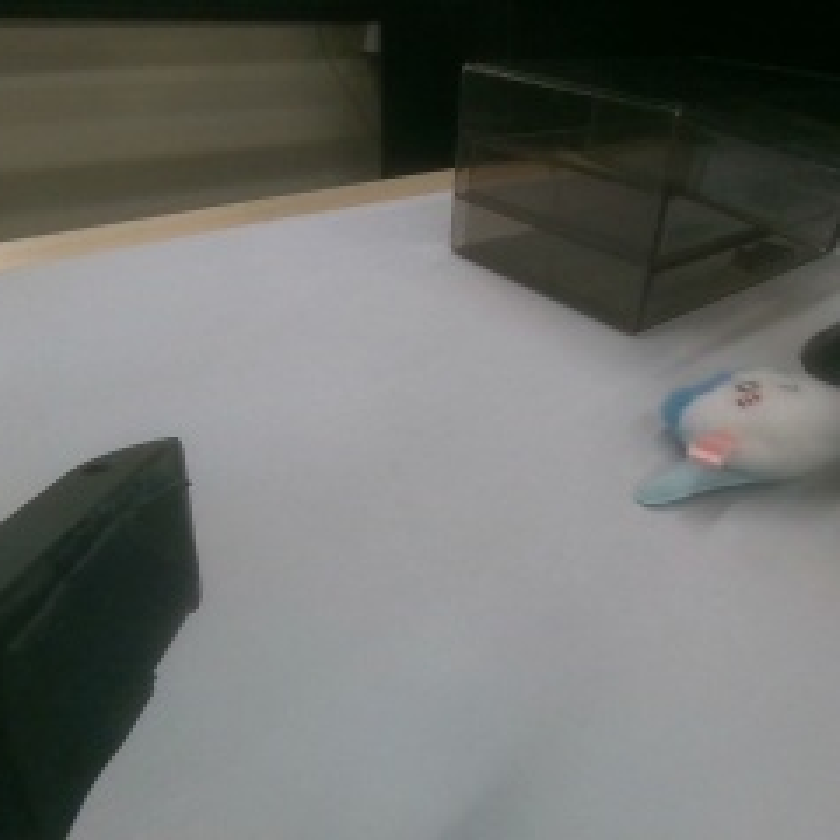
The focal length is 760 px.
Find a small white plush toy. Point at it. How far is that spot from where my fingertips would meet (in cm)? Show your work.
Where the fingertips would meet: at (530, 470), depth ≈ 11.4 cm
Small white plush toy: at (761, 425), depth ≈ 25.6 cm
Forward = object depth - fingertip depth = 25.6 - 11.4 = 14.2 cm
Right of the fingertips ≈ 9.0 cm
Down from the fingertips ≈ -0.6 cm
Total distance = √(forward² + right² + down²) = √(14.2² + 9.0² + (-0.6)²) = 16.8 cm
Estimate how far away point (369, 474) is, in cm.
25.5
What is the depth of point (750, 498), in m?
0.26
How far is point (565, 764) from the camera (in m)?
0.17
